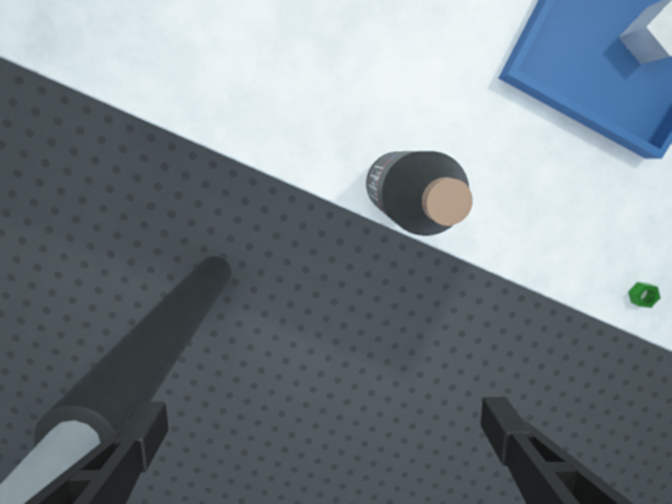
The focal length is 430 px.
**Question:** The nut near (649, 297) vs the cube near (651, 33): is the first one farther from the camera? Yes or no?
**Answer:** yes

**Question:** Which sits closer to the camera, point (639, 189) or the bottle near (420, 191), in this frame?
**Answer:** bottle near (420, 191)

**Question:** What's the depth to the tray near (594, 71)? Use mm. Just the number.
**Answer:** 432

**Question:** What's the depth of point (259, 65) in this frame? Use mm. Just the number.
**Answer:** 417

**Question:** depth of point (169, 484) relative to point (310, 118), how much more
Use mm. Just the number.
**Answer:** 864

**Question:** Work out how far point (204, 348) is from the camera's viewpoint. Use mm. Just the number.
**Answer:** 1201

**Question:** Please give distance of the nut near (649, 297) from the bottle near (420, 191). Use mm. Just the number.
**Answer:** 367

**Question:** What is the distance between the camera and point (604, 93)? Use mm. Just the number.
**Answer:** 437

